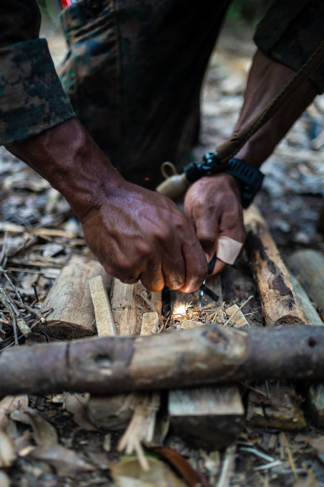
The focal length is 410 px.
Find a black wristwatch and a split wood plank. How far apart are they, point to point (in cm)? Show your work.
Black wristwatch: pixel (230, 168), depth ~ 45.1 cm
Split wood plank: pixel (275, 315), depth ~ 35.2 cm
Difference in the image plane ~ 14.6 cm
Depth difference = 45.1 - 35.2 = 9.9 cm
Distance = sqrt(difference in the image plane**2 + depth difference**2) = sqrt(14.6**2 + 9.9**2) = 17.6 cm
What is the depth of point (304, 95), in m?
0.444
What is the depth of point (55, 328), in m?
0.356
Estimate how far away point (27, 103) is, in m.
0.326
